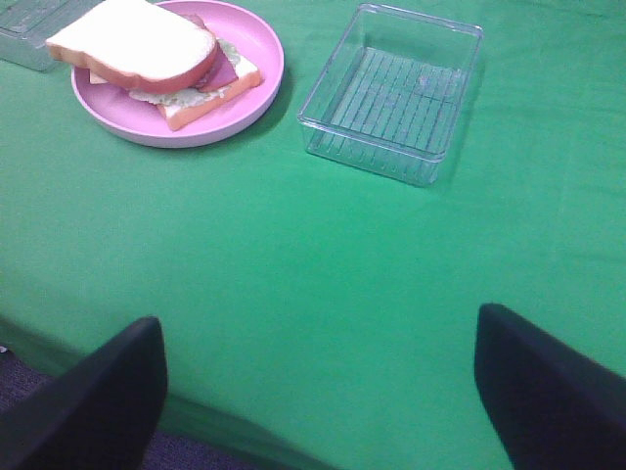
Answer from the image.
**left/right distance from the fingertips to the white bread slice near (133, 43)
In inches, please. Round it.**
left: 6 in

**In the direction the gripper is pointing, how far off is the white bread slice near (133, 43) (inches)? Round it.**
15 in

